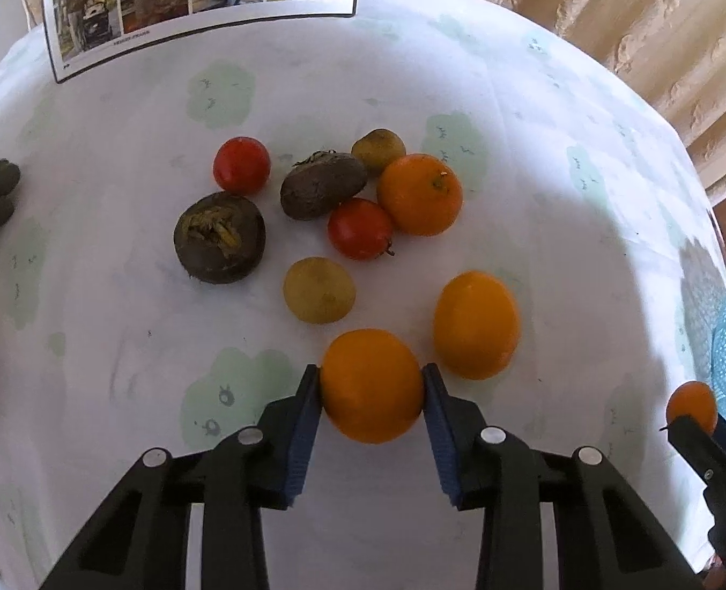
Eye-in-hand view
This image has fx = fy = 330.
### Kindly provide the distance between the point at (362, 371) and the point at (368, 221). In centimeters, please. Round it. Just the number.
6

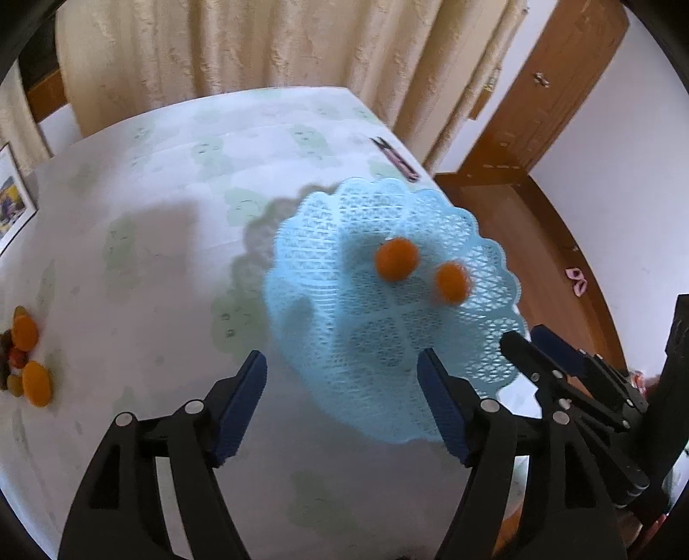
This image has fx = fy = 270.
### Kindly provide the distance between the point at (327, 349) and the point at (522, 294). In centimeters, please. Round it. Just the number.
154

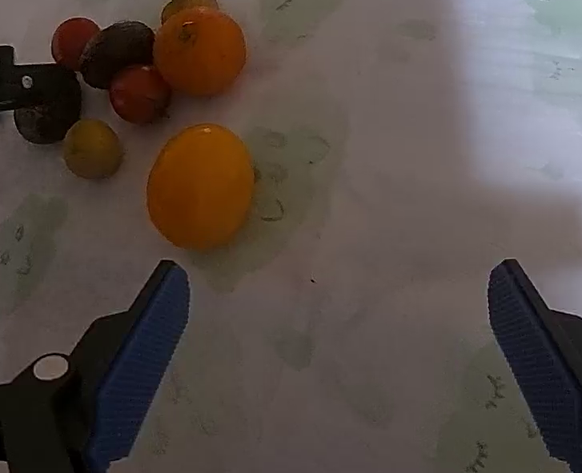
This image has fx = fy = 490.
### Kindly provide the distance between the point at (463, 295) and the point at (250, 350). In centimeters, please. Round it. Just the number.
7

